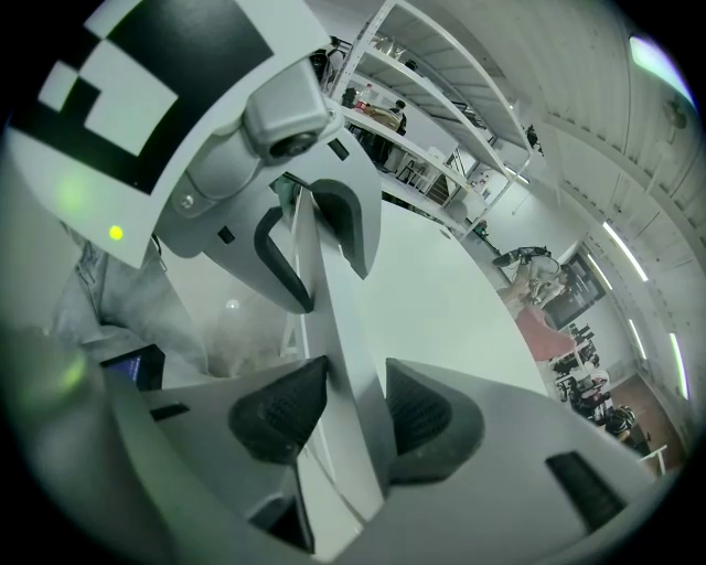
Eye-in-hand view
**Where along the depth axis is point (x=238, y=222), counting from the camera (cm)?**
That's 7.3 centimeters.

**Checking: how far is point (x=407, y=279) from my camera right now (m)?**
Maybe 0.321 meters.

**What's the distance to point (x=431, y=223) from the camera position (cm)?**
It's 64.8 centimeters away.

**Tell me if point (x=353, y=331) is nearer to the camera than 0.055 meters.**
no

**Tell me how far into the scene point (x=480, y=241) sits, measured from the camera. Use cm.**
507.7 centimeters.

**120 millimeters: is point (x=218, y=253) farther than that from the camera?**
no

